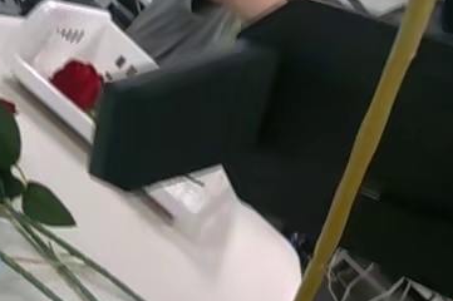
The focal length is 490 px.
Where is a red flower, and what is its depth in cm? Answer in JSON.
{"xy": [79, 84], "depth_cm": 68.1}
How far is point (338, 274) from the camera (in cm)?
402.9
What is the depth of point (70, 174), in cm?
60.0
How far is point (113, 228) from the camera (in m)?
0.58
